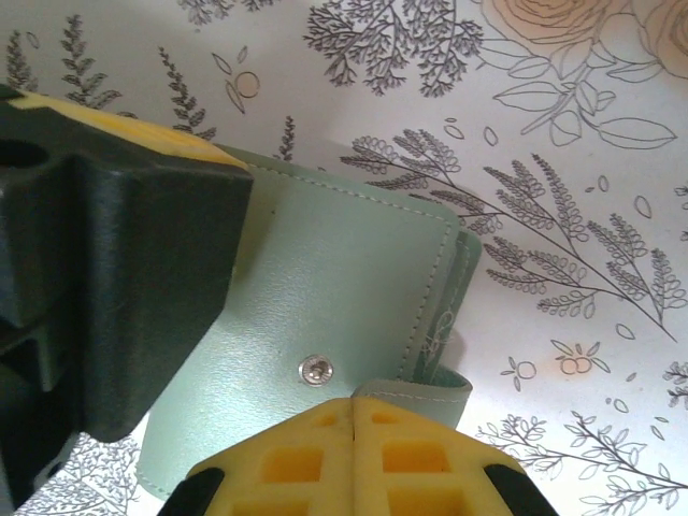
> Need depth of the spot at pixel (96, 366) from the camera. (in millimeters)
70 millimeters
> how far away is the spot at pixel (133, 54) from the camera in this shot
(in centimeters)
12.5 centimeters
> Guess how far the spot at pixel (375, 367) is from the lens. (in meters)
0.115 meters
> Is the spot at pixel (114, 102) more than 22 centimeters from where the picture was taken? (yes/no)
no
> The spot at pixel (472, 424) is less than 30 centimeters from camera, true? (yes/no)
yes
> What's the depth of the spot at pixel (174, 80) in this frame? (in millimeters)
125 millimeters
